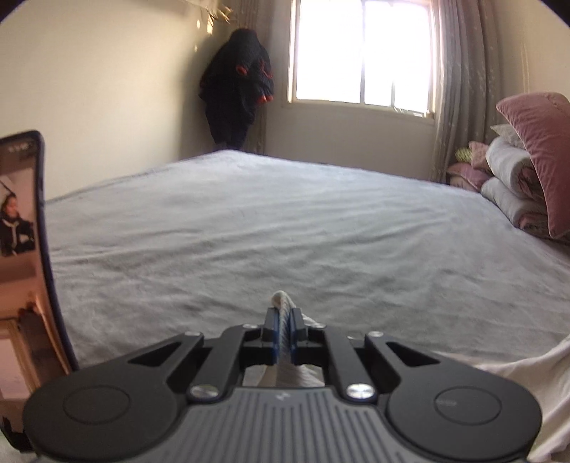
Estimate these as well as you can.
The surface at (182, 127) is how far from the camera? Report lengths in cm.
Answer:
191.0 centimeters or so.
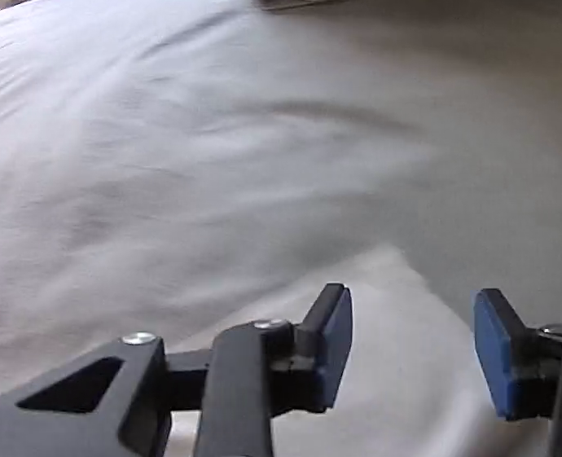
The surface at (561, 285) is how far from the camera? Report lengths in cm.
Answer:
20.9 centimeters or so.
